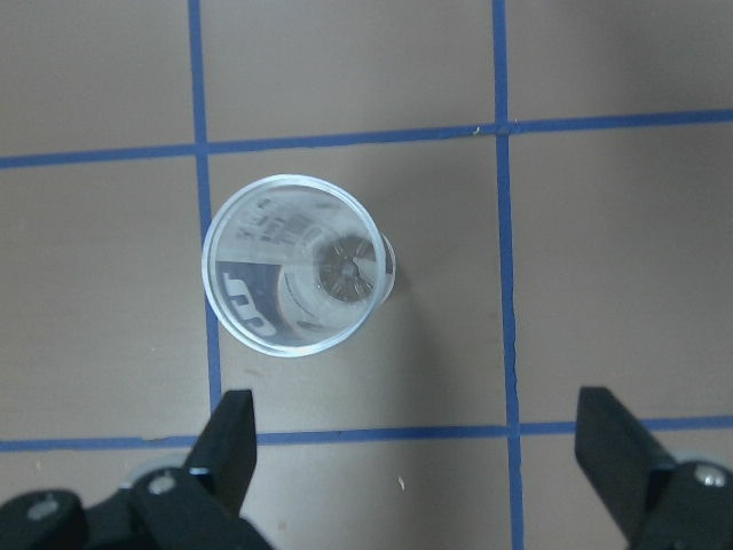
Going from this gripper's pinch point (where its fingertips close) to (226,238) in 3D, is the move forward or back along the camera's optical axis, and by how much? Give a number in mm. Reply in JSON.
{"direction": "forward", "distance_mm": 78}

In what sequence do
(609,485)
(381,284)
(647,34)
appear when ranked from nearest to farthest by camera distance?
(609,485), (381,284), (647,34)

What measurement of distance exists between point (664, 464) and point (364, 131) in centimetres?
36.3

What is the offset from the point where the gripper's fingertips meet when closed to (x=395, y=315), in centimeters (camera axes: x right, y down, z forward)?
(0.4, -0.5, 26.9)

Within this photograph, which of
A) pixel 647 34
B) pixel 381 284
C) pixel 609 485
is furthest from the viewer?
pixel 647 34

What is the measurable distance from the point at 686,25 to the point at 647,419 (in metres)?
0.309

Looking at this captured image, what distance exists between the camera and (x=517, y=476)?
1.388 feet

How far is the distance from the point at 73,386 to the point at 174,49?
0.290 m

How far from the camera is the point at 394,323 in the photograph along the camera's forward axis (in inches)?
16.85

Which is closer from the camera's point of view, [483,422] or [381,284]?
[381,284]

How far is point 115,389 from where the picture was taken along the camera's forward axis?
0.441m

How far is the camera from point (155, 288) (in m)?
0.439

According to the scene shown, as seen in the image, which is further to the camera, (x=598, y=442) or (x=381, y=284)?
(x=381, y=284)

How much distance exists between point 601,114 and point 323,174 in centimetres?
22.4

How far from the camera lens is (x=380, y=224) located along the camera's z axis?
429 mm

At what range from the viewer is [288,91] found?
433 millimetres

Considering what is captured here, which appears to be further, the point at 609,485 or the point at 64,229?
the point at 64,229

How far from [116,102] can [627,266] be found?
432mm

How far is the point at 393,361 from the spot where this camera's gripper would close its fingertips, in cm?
27.1

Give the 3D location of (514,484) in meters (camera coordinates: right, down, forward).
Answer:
(0.110, 0.167, 0.423)

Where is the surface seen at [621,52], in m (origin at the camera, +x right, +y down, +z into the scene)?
(0.192, -0.173, 0.418)

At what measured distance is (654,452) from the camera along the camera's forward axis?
108mm

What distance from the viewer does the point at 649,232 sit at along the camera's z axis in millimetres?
417

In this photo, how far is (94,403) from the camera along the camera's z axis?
442mm

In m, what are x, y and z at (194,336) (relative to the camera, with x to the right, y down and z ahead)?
(-0.148, 0.051, 0.437)

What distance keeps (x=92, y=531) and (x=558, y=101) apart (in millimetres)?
420

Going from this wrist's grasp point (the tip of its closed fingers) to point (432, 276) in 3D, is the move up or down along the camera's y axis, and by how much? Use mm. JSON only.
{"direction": "up", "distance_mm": 36}
